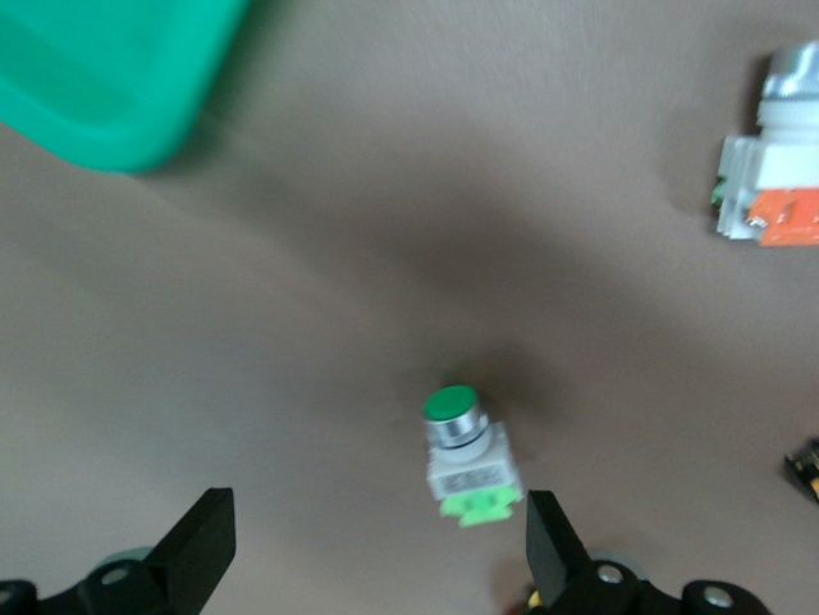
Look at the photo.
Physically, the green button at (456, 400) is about 0.025 metres in length.
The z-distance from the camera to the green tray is 0.185 metres.
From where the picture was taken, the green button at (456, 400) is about 0.224 metres away.
